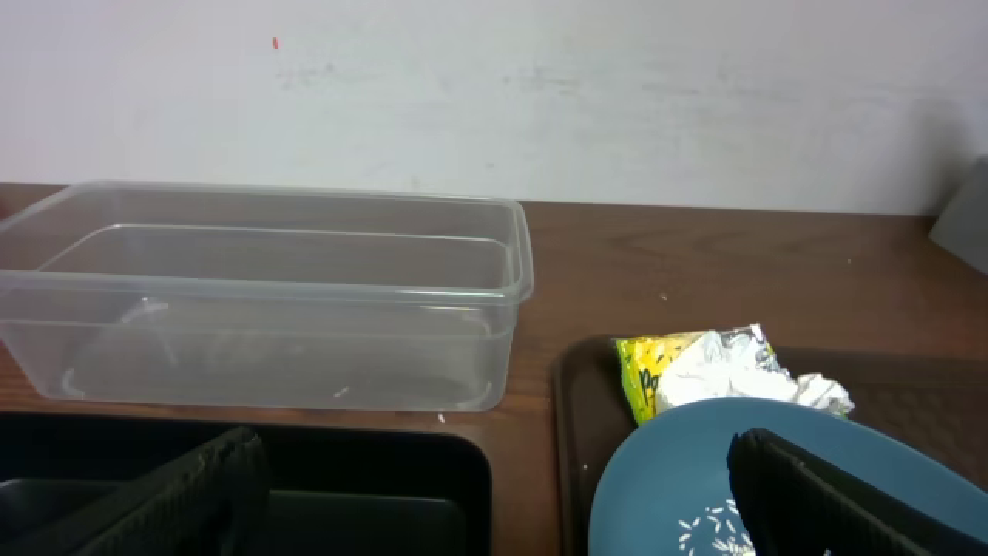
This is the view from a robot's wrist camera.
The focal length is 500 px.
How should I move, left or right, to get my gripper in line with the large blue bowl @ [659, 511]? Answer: Right
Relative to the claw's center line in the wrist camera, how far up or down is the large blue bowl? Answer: Down: 5.7 inches
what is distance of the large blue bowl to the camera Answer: 9.9 inches
